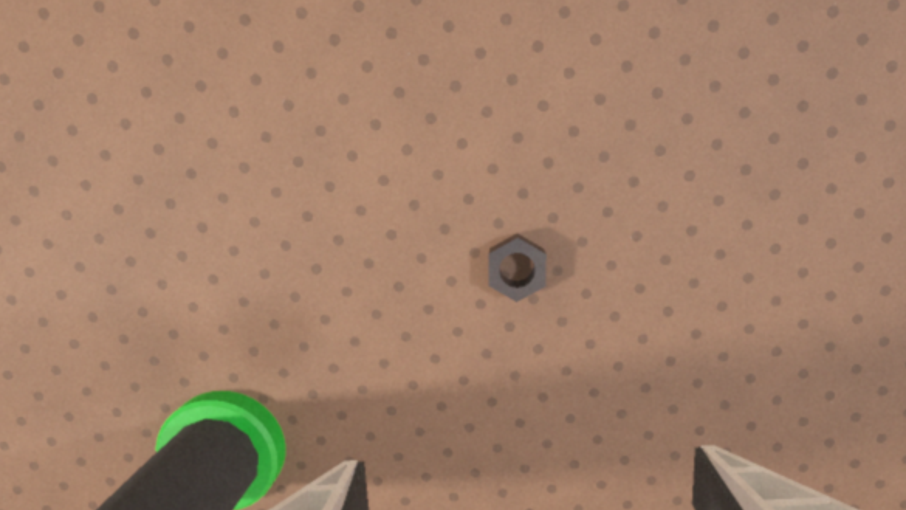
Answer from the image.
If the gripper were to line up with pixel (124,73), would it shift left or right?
left

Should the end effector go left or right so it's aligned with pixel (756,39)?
right

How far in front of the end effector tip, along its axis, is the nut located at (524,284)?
~24.7 centimeters

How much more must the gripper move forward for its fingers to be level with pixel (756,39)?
~26.1 centimeters

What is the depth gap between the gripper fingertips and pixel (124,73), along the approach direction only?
~27.8 centimeters

